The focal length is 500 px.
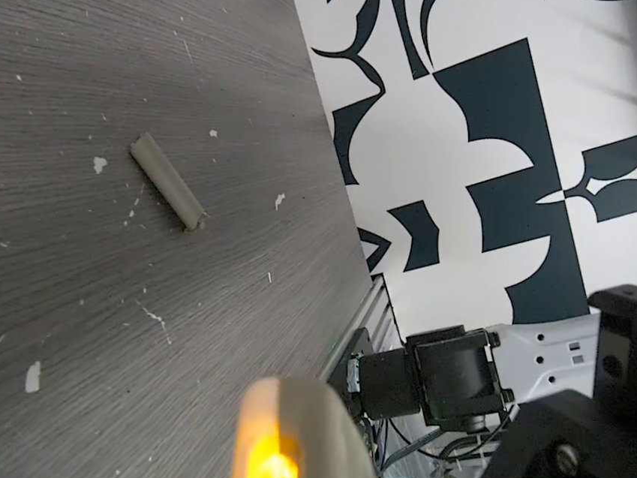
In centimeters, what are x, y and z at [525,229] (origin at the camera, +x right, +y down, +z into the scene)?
(30.5, -1.1, 75.0)

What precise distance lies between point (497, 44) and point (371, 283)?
36.1 cm

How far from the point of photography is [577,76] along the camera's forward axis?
2.317 feet

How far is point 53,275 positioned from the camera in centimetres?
20.7

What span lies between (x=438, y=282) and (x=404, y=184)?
0.501ft

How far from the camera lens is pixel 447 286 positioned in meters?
0.790

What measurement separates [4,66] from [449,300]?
0.688 m

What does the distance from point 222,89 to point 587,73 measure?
53.7 centimetres

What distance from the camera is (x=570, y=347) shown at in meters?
0.424

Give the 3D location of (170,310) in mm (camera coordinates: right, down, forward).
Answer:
(-82, 37, 276)

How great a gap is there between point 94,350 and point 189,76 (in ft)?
0.712

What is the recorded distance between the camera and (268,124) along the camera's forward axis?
50.5 cm

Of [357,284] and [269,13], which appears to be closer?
[269,13]

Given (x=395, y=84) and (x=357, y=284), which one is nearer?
(x=357, y=284)

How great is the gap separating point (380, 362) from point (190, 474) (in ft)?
0.877

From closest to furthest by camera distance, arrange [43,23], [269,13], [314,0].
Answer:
[43,23], [269,13], [314,0]

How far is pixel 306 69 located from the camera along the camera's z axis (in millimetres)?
701

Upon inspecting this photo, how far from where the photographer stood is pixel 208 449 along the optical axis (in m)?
0.275

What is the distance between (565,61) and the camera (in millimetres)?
707

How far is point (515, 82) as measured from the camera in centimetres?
72.6

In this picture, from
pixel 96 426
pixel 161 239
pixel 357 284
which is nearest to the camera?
pixel 96 426

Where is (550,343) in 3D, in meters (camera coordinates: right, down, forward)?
(0.196, 0.083, 0.428)

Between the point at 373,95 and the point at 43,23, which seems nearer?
the point at 43,23
